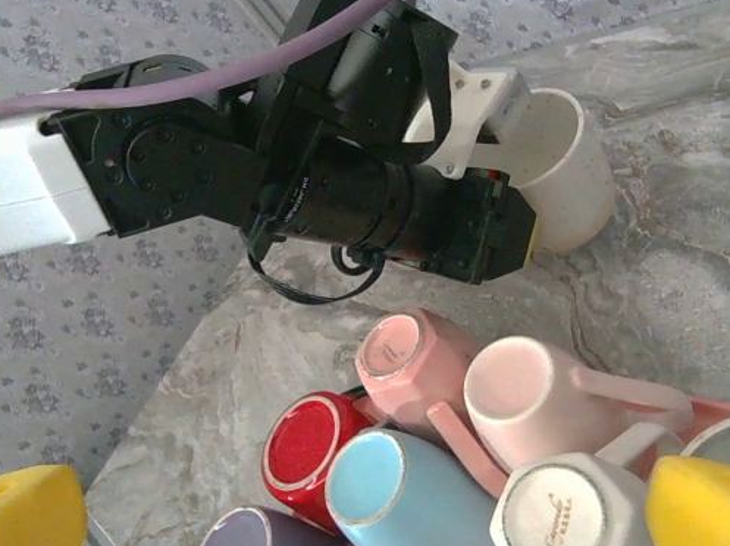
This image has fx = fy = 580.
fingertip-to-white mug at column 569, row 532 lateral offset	right 8.6 cm
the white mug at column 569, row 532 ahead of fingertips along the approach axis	9.7 cm
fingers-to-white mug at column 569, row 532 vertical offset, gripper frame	down 12.6 cm
